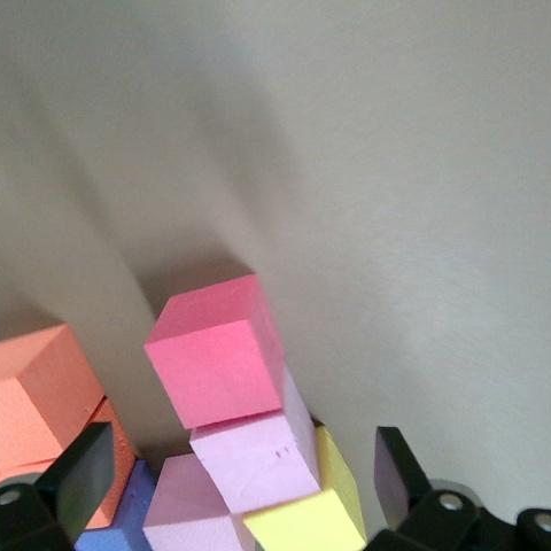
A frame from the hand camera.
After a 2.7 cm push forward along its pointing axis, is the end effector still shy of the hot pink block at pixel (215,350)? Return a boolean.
true

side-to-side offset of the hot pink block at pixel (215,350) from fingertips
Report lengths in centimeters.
2 cm to the left

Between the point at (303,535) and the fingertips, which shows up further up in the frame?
the fingertips

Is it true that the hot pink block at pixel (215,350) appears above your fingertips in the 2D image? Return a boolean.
true

